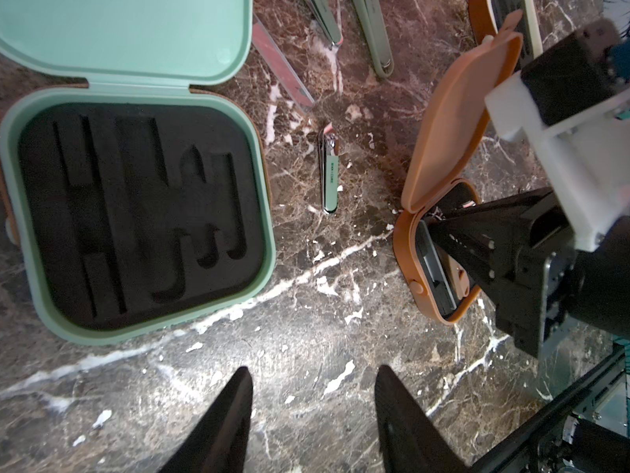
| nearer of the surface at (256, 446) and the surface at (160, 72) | surface at (160, 72) |
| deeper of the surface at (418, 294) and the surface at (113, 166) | surface at (418, 294) |
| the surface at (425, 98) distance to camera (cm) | 25.3 |
